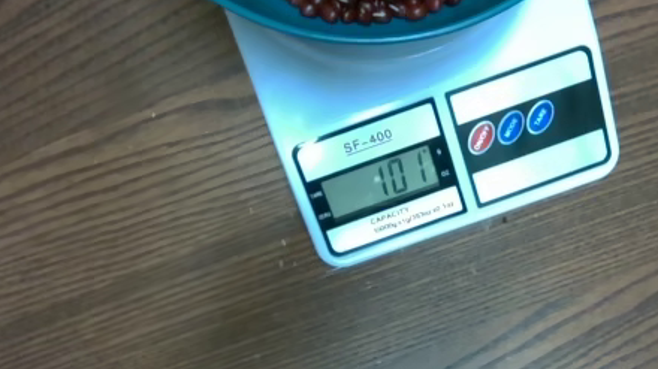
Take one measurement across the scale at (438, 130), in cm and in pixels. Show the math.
True size: about 15.2 cm
Edge pixels: (275, 143), (600, 56)
Size in the image = sqrt((600 - 275)^2 + (143 - 56)^2) = 336 px
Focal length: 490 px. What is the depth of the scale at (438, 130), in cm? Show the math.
Distance = focal length * true size / size in the image = 490 * 15.2 / 336 = 22.2 cm
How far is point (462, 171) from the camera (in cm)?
22.8
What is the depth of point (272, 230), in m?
0.25
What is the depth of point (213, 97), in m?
0.23
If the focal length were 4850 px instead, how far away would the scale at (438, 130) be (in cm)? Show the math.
Distance = focal length * true size / size in the image = 4850 * 15.2 / 336 = 219.4 cm
